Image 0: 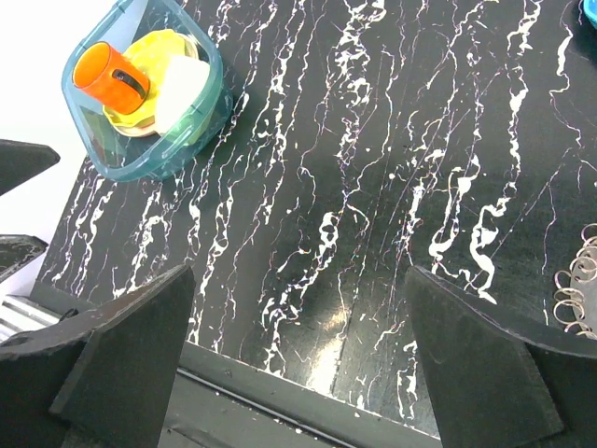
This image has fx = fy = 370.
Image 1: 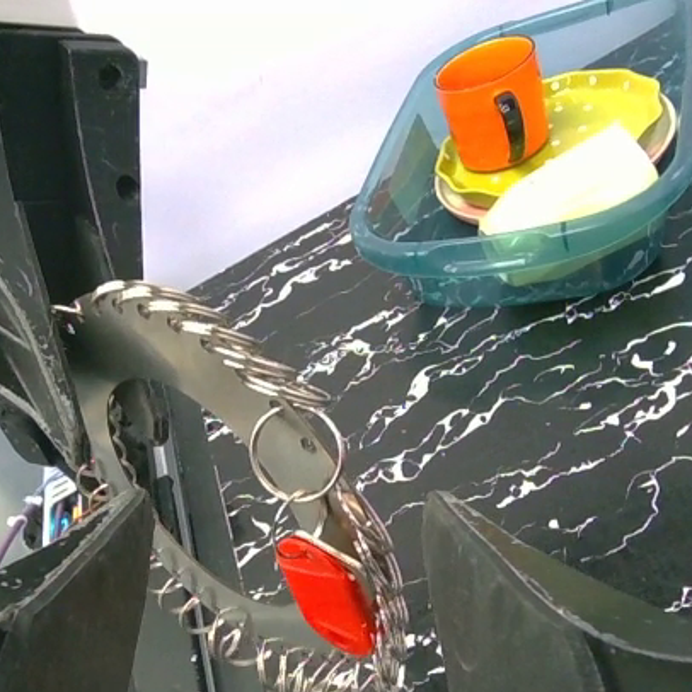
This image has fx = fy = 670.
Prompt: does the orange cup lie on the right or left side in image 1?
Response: right

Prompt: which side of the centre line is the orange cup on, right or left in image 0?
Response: left

